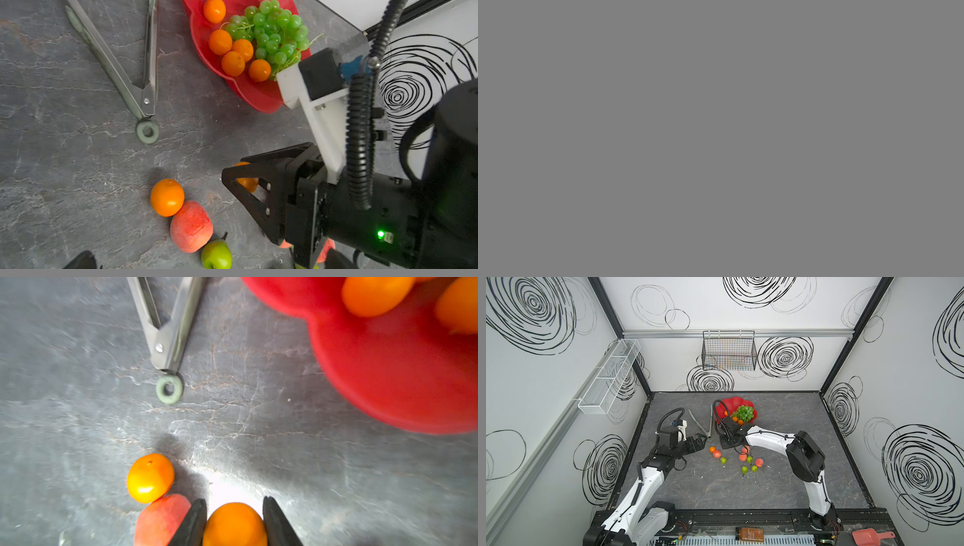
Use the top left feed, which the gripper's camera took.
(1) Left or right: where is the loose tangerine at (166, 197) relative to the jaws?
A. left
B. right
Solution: A.
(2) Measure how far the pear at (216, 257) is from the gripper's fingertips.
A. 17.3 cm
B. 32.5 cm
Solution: A.
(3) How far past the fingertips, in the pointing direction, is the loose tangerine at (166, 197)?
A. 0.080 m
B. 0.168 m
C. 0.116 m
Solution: C.
